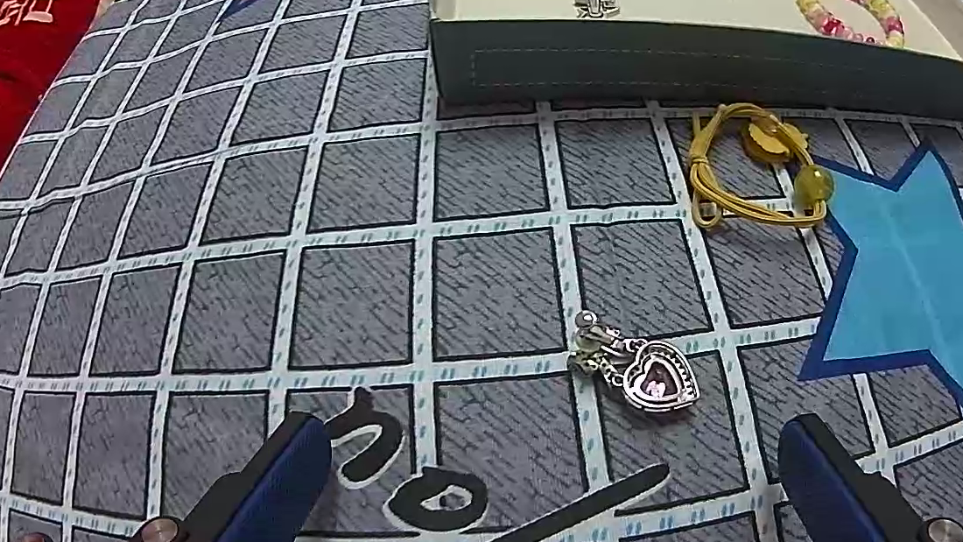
[request] Suppose the picture is drawn on a screen starting at its bottom row. Which shows up first, the silver hair clip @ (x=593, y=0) or the blue star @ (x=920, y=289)?
[reply] the blue star
[request] If a sensor reports each object's distance from the lens in meters, which reading would be lower, the silver hair clip or the silver heart earring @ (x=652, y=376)?
[reply] the silver heart earring
[request] From which side of the photo should a sideways-moving cover start so that the silver hair clip stays visible longer than the blue star, left or right?
[reply] right
[request] If pixels are streamed from the bottom row upward, does the blue star arrive before the silver hair clip?
[reply] yes
[request] If the blue star slides right in the image, does the sideways gap between it and the silver hair clip get smaller?
[reply] no
